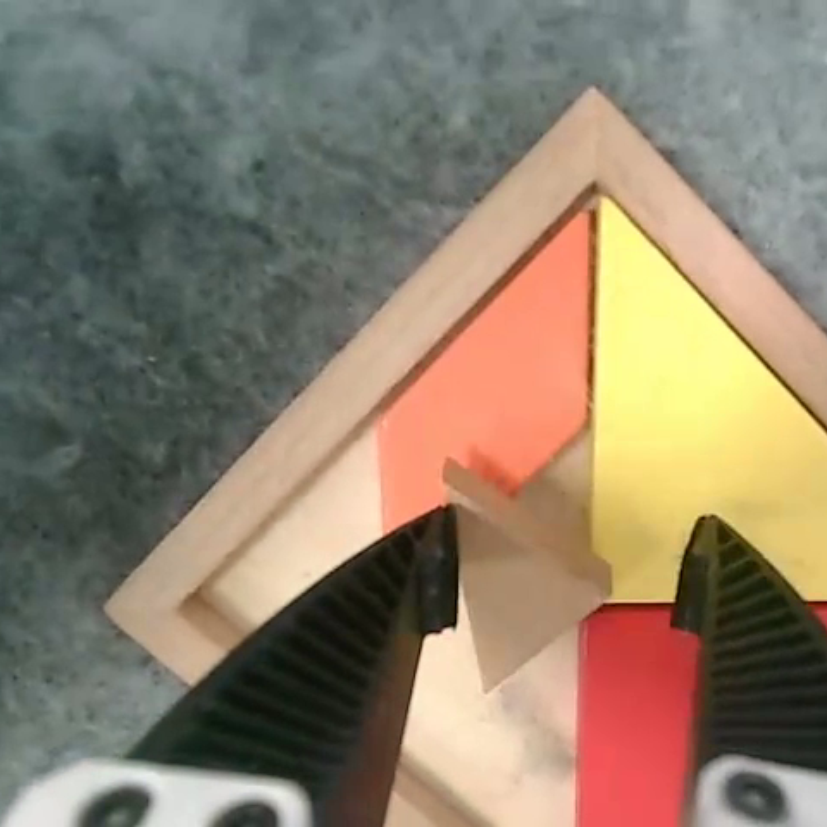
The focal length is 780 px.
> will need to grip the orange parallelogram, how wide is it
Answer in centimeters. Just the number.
2.6
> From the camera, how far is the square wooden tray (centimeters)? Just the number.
13.6
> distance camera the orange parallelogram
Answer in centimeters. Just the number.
13.3
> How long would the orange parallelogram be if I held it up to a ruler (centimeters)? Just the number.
5.2
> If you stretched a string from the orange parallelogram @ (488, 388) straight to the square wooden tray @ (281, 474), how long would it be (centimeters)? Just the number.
3.9
